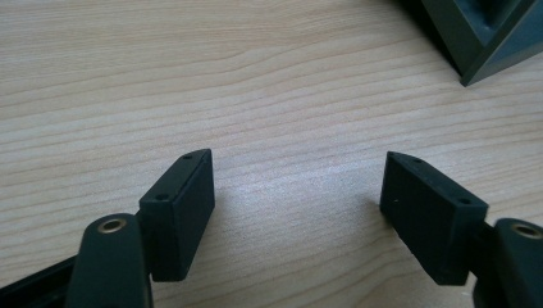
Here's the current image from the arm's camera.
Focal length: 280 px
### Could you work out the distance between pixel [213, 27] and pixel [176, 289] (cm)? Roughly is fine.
The distance separating pixel [213, 27] and pixel [176, 289] is roughly 14 centimetres.

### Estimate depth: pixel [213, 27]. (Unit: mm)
Pixel [213, 27] lies at roughly 160 millimetres from the camera.

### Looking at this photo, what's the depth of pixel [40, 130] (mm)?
The z-distance from the camera to pixel [40, 130] is 125 millimetres.

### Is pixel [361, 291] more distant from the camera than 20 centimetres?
No

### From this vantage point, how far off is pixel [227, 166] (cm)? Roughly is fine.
Pixel [227, 166] lies at roughly 12 centimetres from the camera.

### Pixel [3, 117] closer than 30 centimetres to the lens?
Yes

